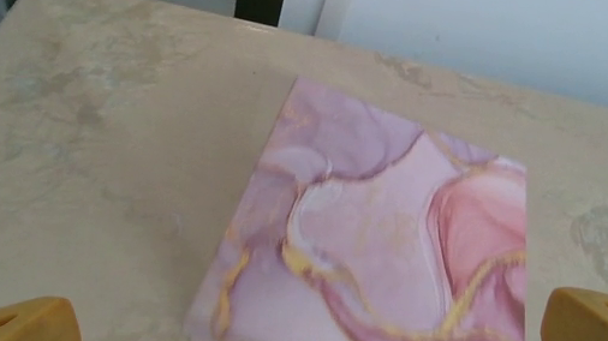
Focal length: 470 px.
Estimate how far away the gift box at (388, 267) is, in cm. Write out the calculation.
True span ≈ 14.6 cm
Endpoints: (238, 208), (524, 320)
Span in pixels = sqrt((524 - 238)^2 + (320 - 208)^2) = 307 px
Distance from the camera = focal length * true span / span in pixels = 470 * 14.6 / 307 = 22.4 cm
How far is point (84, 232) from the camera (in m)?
0.271
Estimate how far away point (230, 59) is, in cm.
37.5
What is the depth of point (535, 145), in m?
0.393
